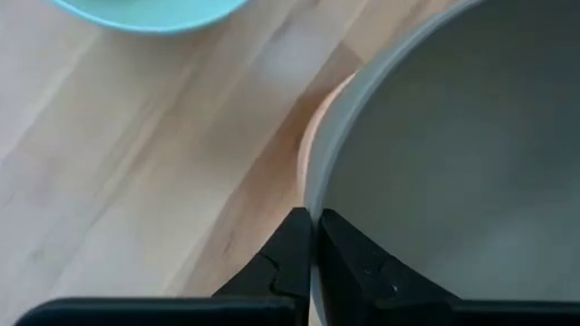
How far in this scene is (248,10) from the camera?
10.44 inches

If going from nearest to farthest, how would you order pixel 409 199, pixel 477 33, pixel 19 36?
pixel 477 33 → pixel 409 199 → pixel 19 36

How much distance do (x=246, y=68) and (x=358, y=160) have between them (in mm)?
165

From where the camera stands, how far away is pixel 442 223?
0.159 meters

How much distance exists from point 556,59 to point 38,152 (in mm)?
283

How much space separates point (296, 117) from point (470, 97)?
6.15 inches

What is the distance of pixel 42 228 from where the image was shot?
239 mm

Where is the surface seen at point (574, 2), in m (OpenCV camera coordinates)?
(0.088, -0.049, 0.112)

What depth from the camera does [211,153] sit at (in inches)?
10.52

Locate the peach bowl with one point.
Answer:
(319,136)

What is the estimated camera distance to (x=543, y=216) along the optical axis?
6.32 inches

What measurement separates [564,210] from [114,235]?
263 mm

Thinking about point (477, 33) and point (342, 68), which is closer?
point (477, 33)

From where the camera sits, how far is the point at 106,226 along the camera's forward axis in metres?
0.251

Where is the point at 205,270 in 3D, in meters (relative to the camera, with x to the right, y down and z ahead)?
(-0.064, 0.081, 0.274)

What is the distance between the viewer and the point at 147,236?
0.852 feet

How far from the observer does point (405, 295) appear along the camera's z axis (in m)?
0.060

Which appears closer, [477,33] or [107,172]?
[477,33]
